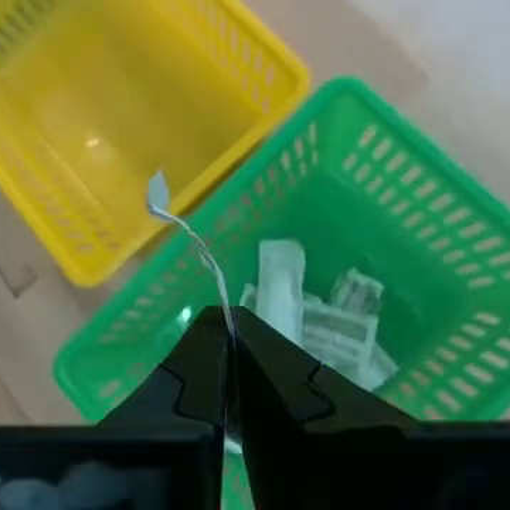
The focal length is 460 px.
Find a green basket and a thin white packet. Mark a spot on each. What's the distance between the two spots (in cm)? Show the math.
Green basket: pixel (350, 186), depth ≈ 20.4 cm
Thin white packet: pixel (281, 275), depth ≈ 20.2 cm
Gap across the image ≈ 5.0 cm
Depth gap = 20.4 - 20.2 = 0.2 cm
Total distance = √(gap across the image² + depth gap²) = √(5.0² + 0.2²) = 5.0 cm
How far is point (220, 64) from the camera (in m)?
0.209
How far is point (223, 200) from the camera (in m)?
0.163
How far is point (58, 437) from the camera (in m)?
0.035
